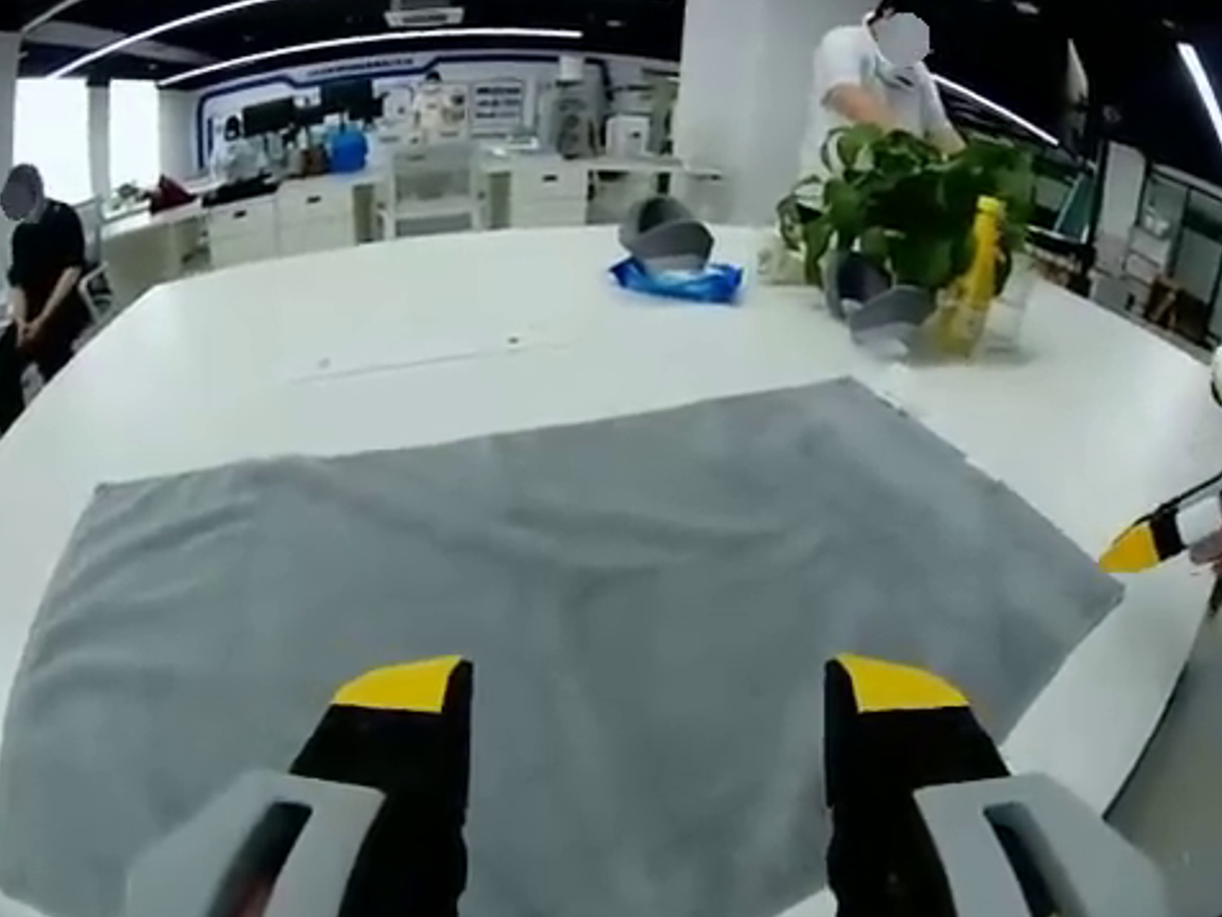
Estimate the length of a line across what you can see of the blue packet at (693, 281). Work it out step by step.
True size: about 17.1 cm
Edges: (614, 276), (739, 284)
Apparent size = sqrt((739 - 614)^2 + (284 - 276)^2) = 125 px
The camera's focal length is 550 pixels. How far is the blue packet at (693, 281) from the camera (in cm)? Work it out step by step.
Depth = focal length * true size / apparent size = 550 * 17.1 / 125 = 75.2 cm
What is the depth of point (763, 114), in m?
2.85
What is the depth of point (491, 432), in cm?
38.5
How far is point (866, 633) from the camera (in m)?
0.25
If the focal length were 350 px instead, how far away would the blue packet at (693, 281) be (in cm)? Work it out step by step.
Depth = focal length * true size / apparent size = 350 * 17.1 / 125 = 47.9 cm
